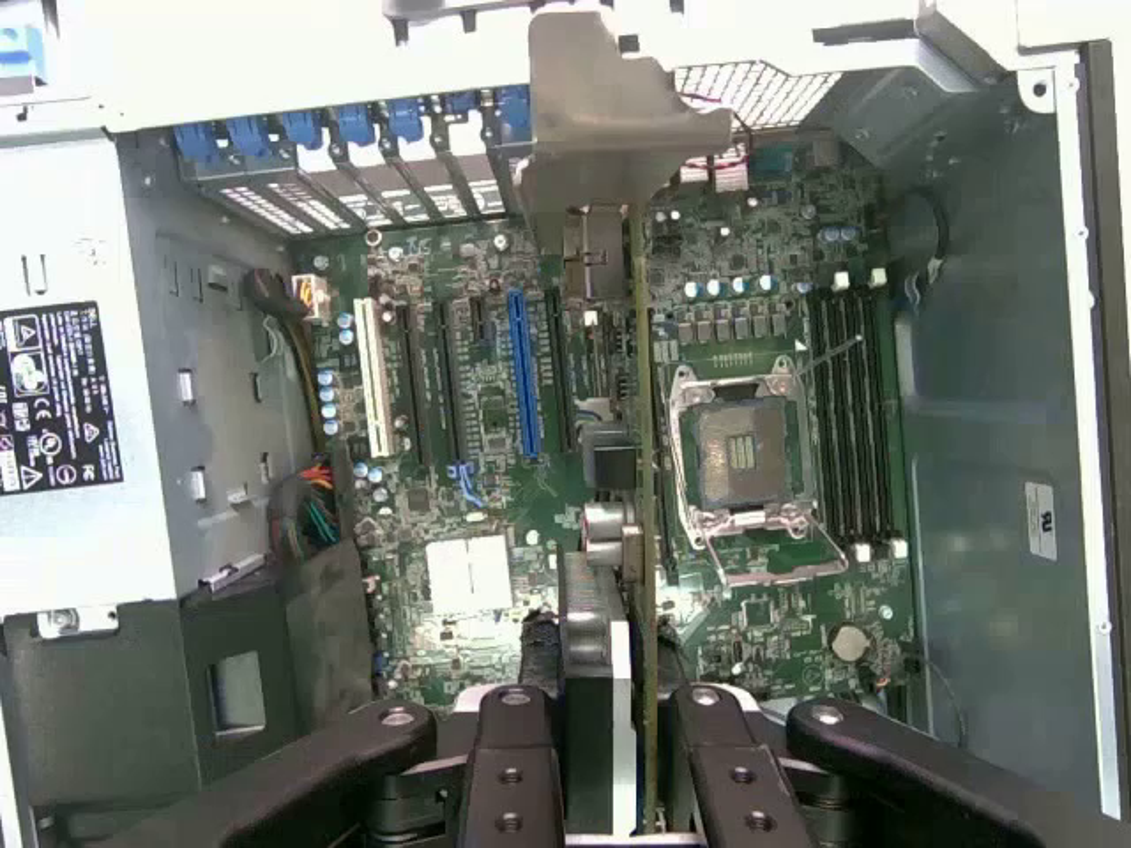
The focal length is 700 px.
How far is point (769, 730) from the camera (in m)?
0.11
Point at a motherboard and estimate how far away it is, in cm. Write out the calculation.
Pixel: (481, 393)
Edges: (341, 500), (898, 404)
Span in pixels = sqrt((898 - 341)^2 + (500 - 404)^2) = 565 px
Actual span: about 31.7 cm
Distance = focal length * actual span / span in pixels = 700 * 31.7 / 565 = 39.3 cm
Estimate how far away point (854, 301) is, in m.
0.38
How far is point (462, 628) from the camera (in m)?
0.40
